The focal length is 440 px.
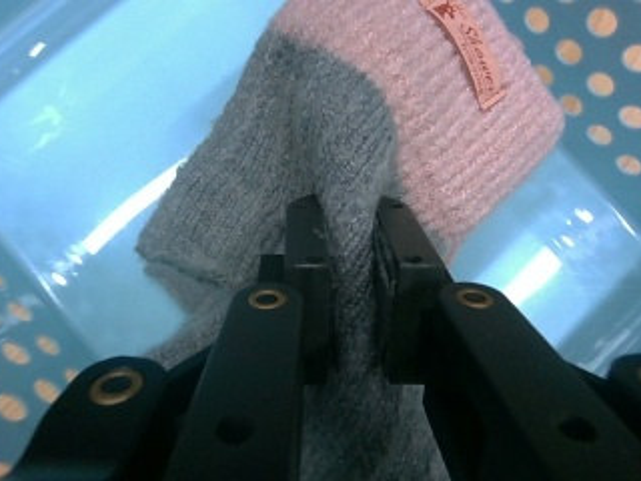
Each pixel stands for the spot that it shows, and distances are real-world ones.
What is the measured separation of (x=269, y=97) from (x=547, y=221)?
12.9 centimetres

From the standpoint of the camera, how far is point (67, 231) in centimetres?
16.4

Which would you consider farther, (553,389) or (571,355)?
(571,355)

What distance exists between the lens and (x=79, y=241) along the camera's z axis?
0.537 ft

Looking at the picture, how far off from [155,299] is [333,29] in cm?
11.6

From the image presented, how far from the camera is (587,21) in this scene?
5.38 inches

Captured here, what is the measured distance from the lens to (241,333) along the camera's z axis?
6.6 centimetres

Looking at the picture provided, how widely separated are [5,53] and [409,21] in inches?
6.27

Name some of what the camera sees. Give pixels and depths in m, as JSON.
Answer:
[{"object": "pink cuff", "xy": [447, 131], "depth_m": 0.115}]

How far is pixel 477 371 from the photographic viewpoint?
0.061 metres

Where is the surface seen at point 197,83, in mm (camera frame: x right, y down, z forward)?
(-50, -64, 174)

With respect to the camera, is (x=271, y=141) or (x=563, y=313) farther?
(x=563, y=313)

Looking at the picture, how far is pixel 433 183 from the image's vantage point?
0.117m

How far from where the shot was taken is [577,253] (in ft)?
0.581

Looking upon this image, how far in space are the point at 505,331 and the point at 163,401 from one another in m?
0.051

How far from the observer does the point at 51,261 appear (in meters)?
0.162

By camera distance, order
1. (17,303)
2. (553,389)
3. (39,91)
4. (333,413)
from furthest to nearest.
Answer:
1. (39,91)
2. (17,303)
3. (333,413)
4. (553,389)

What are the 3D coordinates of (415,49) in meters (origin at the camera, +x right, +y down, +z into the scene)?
(0.024, -0.048, 0.108)
